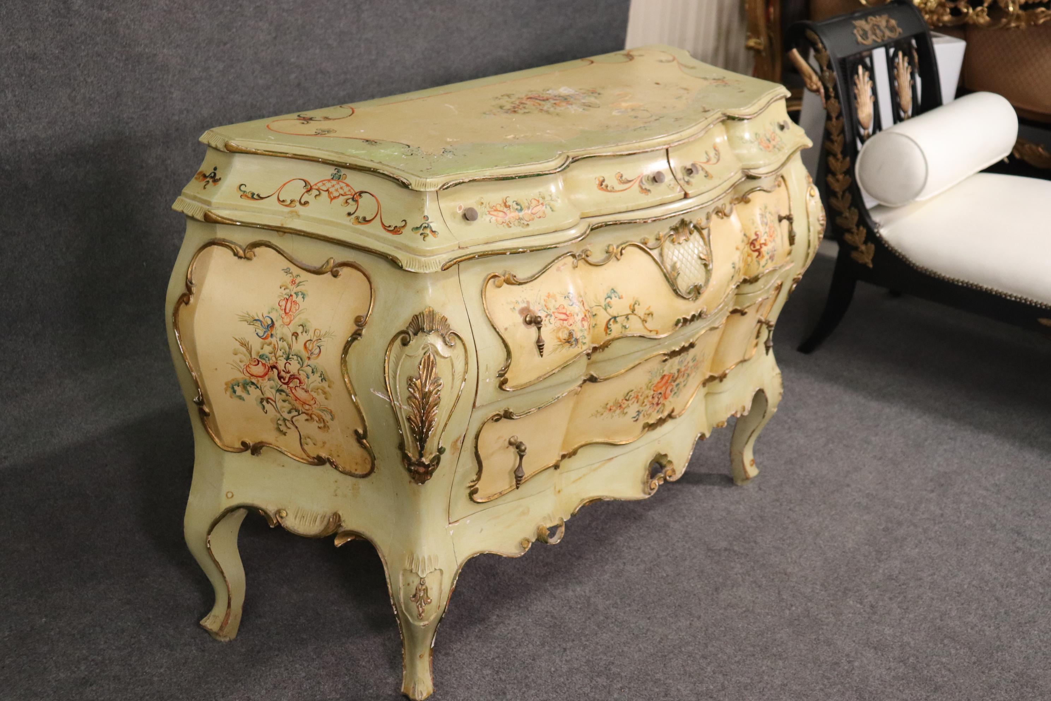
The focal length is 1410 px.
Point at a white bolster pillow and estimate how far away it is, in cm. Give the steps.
Position in the image: (937, 149)
Edge pixels: (859, 183), (1014, 113)
Size in pixels = √((1014 - 859)² + (183 - 113)²) = 170 px
Real size ≈ 41.5 cm
Distance = focal length × real size / size in pixels = 1410 × 41.5 / 170 = 344.2 cm
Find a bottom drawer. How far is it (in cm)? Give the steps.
Position in the image: (615, 404)
Edge pixels: (472, 481), (781, 284)
Size in pixels = √((781 - 472)² + (481 - 284)²) = 366 px
Real size ≈ 68.2 cm
Distance = focal length × real size / size in pixels = 1410 × 68.2 / 366 = 262.7 cm
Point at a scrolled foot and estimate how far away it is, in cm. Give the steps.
Position in the image: (219, 565)
Edge pixels: (191, 497), (230, 639)
Size in pixels = √((230 - 191)² + (639 - 497)²) = 147 px
Real size ≈ 27.5 cm
Distance = focal length × real size / size in pixels = 1410 × 27.5 / 147 = 263.8 cm
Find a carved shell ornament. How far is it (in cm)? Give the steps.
Position in the image: (864, 101)
Edge pixels: (860, 65), (866, 138)
Size in pixels = √((866 - 860)² + (138 - 65)²) = 73 px
Real size ≈ 18.0 cm
Distance = focal length × real size / size in pixels = 1410 × 18.0 / 73 = 347.7 cm
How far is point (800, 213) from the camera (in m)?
2.869
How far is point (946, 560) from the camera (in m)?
2.993
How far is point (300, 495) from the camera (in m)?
2.506
